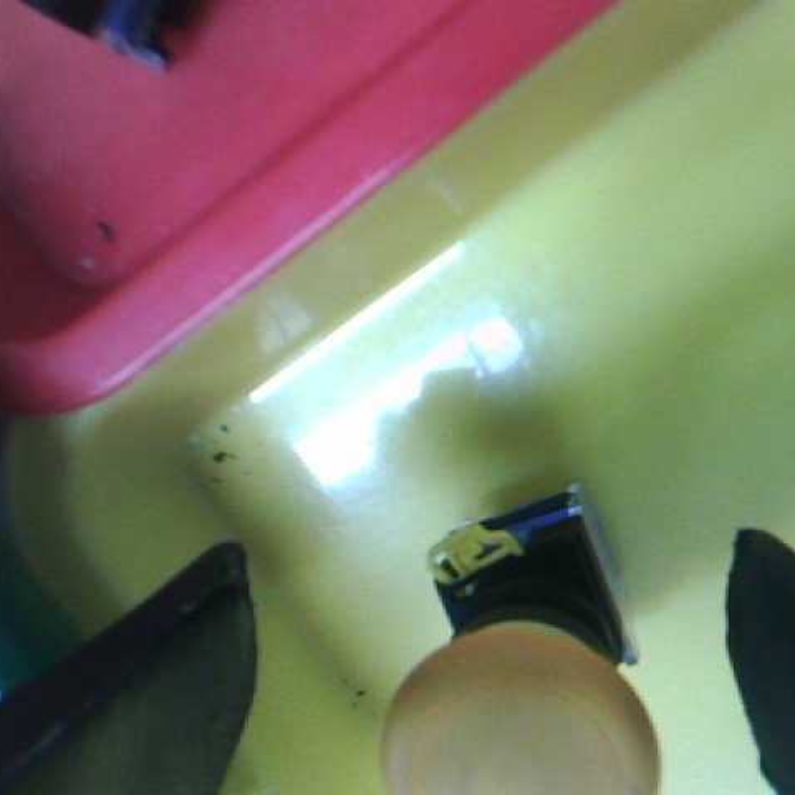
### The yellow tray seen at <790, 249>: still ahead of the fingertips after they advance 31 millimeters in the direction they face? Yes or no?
yes

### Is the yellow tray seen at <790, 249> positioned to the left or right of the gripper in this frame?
right

